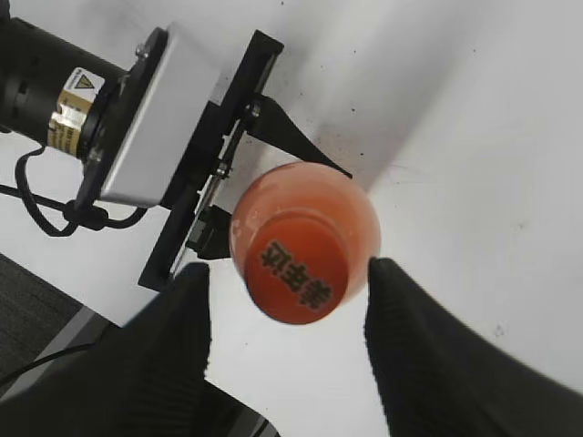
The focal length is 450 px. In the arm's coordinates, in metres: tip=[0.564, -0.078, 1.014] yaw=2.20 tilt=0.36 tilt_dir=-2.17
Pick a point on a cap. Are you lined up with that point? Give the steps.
Cap: pixel (297, 270)
Where the gripper would land: (290, 292)
Offset right in the image ≈ 0.002 m
Offset up in the image ≈ 0.006 m
Image right, in the arm's axes = (cos(yaw), sin(yaw)) = (cos(2.20), sin(2.20)) = (-0.589, 0.808)
Image up, in the arm's axes = (-sin(yaw), cos(yaw)) = (-0.808, -0.589)
Move = offset right × image right + offset up × image up = 0.002 × (-0.589, 0.808) + 0.006 × (-0.808, -0.589) = (-0.006, -0.002) m
Target = tip + move = (0.564, -0.078) + (-0.006, -0.002) = (0.558, -0.080) m
Length of the move = √((-0.006)² + (-0.002)²) = 0.006 m
Lined up (within 0.02 m)? 0.006 < 0.02, so yes
